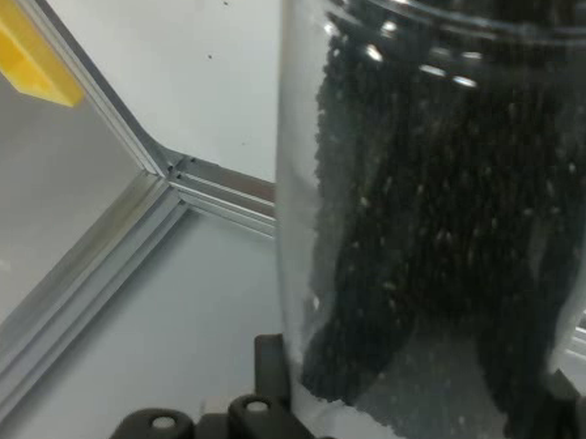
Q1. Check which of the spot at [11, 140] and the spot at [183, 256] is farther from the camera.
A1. the spot at [11, 140]

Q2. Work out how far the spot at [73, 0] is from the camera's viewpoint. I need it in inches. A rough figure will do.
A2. approx. 27in

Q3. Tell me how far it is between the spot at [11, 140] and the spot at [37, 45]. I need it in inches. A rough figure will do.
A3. approx. 20in

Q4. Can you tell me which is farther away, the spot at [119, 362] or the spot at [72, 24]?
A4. the spot at [119, 362]

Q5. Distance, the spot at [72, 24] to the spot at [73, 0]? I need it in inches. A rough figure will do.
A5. approx. 2in

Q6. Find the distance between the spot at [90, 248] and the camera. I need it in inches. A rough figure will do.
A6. approx. 40in

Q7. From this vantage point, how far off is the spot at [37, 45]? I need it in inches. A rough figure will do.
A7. approx. 37in

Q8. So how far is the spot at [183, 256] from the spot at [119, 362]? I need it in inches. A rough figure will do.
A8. approx. 6in

